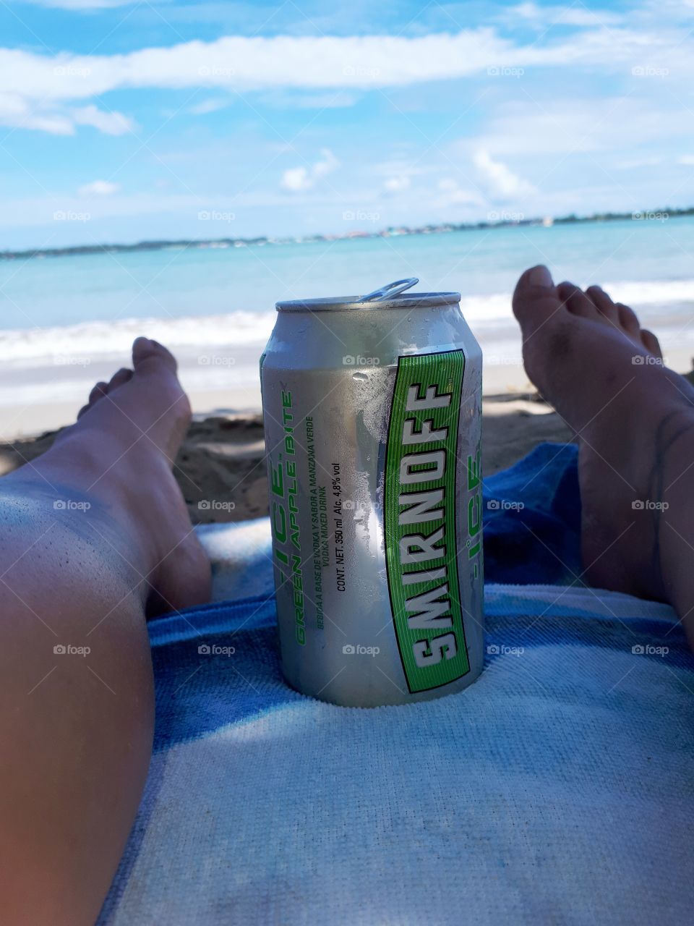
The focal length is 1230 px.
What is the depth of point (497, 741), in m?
0.35
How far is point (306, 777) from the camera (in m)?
0.35
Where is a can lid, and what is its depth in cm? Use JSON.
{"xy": [375, 299], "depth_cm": 35.3}
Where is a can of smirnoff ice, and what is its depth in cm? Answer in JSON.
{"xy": [376, 495], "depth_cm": 35.8}
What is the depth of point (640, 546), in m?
0.49
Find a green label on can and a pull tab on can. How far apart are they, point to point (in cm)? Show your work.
Green label on can: pixel (426, 519), depth ≈ 36.5 cm
Pull tab on can: pixel (390, 290), depth ≈ 36.8 cm
Difference in the image plane ≈ 6.9 cm
Depth difference = 36.8 - 36.5 = 0.3 cm
Distance = sqrt(difference in the image plane^2 + depth difference^2) = sqrt(6.9^2 + 0.3^2) = 6.9 cm
